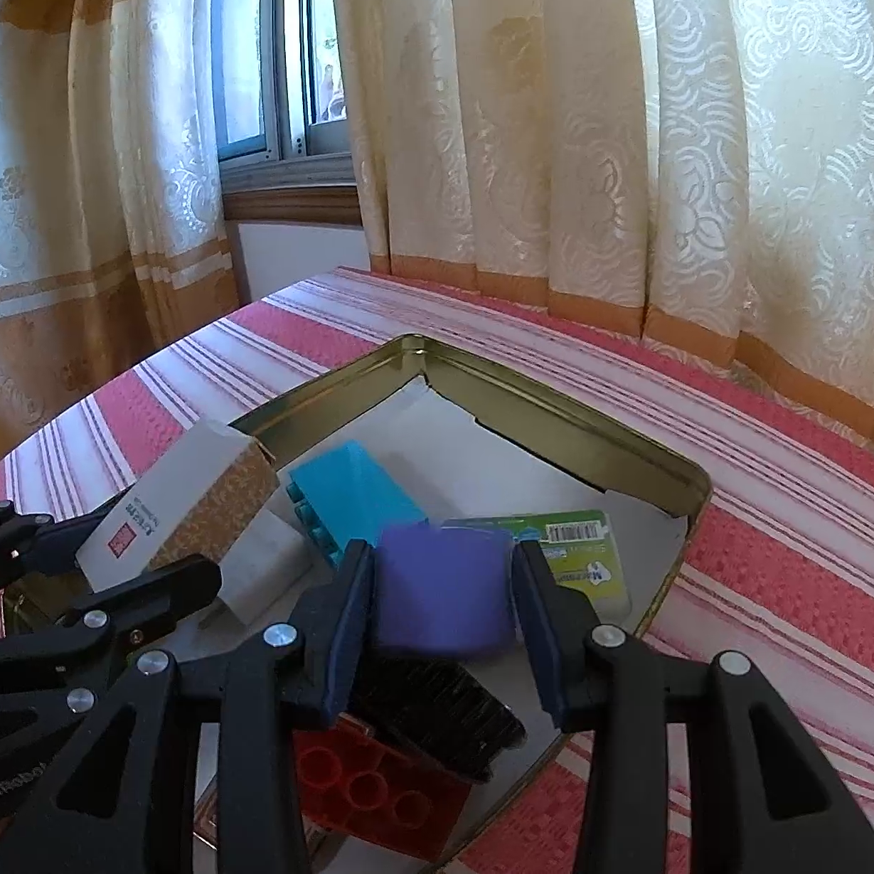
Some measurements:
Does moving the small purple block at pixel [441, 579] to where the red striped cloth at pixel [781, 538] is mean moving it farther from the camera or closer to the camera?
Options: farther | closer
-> farther
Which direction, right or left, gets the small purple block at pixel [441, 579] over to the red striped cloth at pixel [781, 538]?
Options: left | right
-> right
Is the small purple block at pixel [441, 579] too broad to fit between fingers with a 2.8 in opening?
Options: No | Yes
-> No
